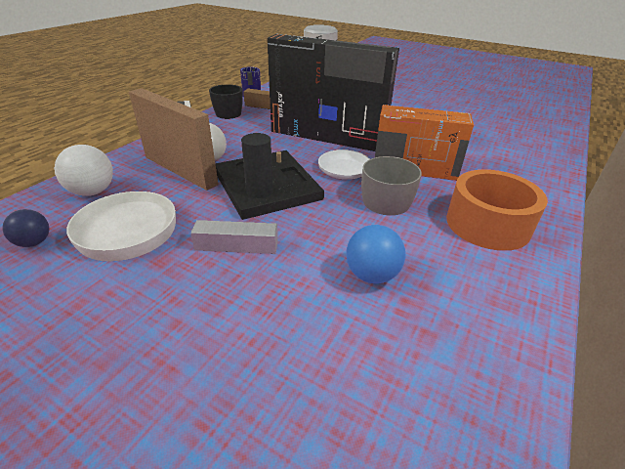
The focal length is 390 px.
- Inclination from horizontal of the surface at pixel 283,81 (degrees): 90
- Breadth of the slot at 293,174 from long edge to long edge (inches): 0.8
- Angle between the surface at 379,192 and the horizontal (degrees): 87
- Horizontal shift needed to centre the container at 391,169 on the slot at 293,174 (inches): 5.0
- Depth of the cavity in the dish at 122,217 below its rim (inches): 0.5
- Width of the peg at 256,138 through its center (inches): 1.3
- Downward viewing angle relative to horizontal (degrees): 38
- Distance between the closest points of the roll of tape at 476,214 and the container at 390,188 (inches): 1.6
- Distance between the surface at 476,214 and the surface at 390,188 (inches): 3.8
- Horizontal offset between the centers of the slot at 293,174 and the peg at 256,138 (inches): 2.3
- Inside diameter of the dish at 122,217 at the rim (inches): 4.3
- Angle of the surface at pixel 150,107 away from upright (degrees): 0
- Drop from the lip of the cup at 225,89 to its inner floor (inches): 1.7
